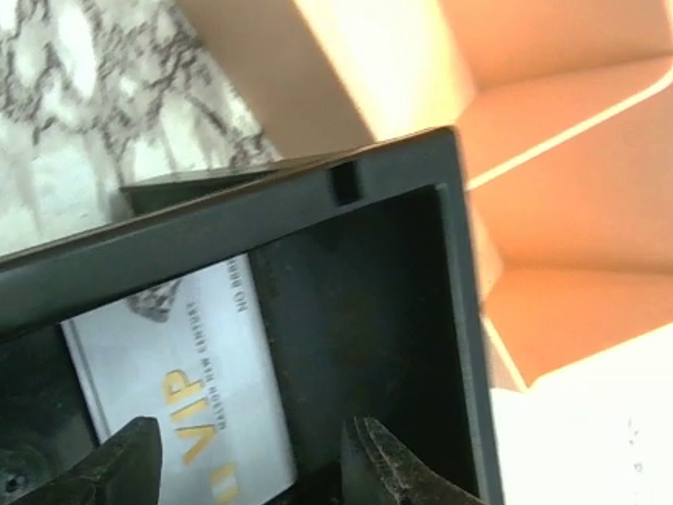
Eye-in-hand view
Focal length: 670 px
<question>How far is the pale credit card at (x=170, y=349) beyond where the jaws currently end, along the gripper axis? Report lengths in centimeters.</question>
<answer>3.5 cm in the pointing direction.</answer>
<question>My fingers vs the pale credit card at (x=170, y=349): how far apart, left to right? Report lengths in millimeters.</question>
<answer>Just about 23 mm to the left.</answer>
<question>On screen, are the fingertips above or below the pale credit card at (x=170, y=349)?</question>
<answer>The fingertips appear below the pale credit card at (x=170, y=349) in the photo.</answer>
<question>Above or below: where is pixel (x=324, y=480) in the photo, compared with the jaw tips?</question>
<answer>In the photo, pixel (x=324, y=480) is below the jaw tips.</answer>
